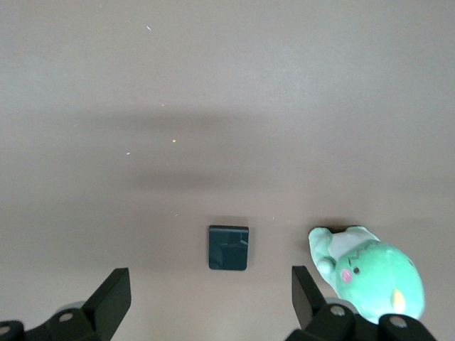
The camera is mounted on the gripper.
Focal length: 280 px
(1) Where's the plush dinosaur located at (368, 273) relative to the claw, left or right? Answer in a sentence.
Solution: From the hand's current position, the plush dinosaur located at (368, 273) is to the right.
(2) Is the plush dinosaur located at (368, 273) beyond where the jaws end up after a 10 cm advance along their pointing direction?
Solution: Yep
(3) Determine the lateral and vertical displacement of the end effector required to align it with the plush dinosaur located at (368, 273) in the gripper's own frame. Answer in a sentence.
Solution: The sideways and vertical offset from the gripper's axis to the plush dinosaur located at (368, 273) is 18.4 cm right and 8.5 cm down.
